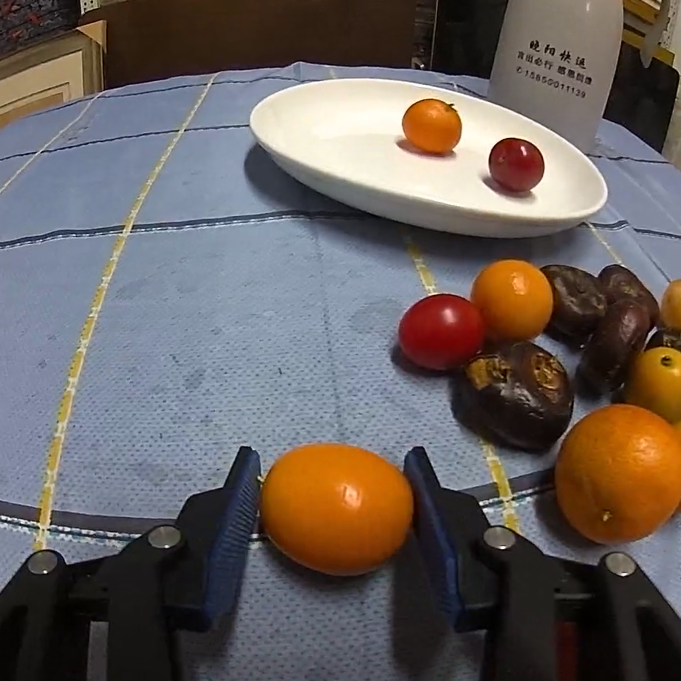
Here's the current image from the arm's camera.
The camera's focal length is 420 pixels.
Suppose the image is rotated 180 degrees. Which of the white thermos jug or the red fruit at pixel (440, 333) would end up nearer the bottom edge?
the white thermos jug

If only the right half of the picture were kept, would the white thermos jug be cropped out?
no

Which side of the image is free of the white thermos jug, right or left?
left

